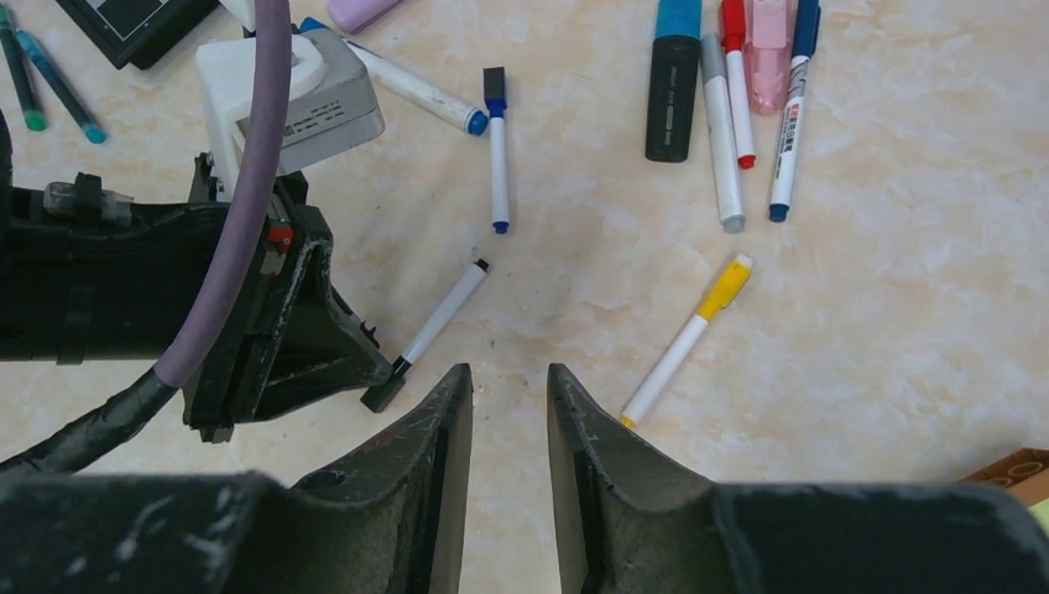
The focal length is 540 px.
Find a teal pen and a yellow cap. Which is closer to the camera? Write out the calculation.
Teal pen: pixel (93, 130), depth ≈ 35.8 cm
Yellow cap: pixel (730, 284), depth ≈ 28.3 cm
Depths: 28.3 < 35.8
Answer: yellow cap
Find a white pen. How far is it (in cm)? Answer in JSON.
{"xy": [711, 55], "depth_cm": 31.4}
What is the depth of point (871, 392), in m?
0.277
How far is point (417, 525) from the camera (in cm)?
6.6
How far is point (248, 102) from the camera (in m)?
0.155
